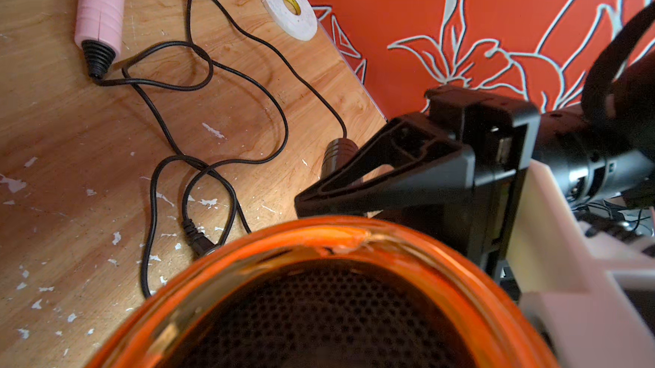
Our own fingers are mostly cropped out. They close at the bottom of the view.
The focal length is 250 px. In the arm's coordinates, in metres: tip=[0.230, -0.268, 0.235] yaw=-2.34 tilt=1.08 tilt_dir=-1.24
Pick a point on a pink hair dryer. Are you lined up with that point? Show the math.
Pink hair dryer: pixel (100, 4)
Going straight down, the gripper lands at: (192, 337)
Error right in the image ≈ -0.150 m
Error up in the image ≈ 0.280 m
Image right, in the arm's axes = (cos(yaw), sin(yaw)) = (cos(-2.34), sin(-2.34)) = (-0.696, -0.718)
Image up, in the arm's axes = (-sin(yaw), cos(yaw)) = (0.718, -0.696)
Move = error right × image right + error up × image up = -0.150 × (-0.696, -0.718) + 0.280 × (0.718, -0.696) = (0.305, -0.087) m
Target = tip + move = (0.230, -0.268) + (0.305, -0.087) = (0.535, -0.355) m
Length of the move = √(0.305² + (-0.087)²) = 0.317 m
Lined up (within 0.02 m)? 0.317 ≥ 0.02, so no
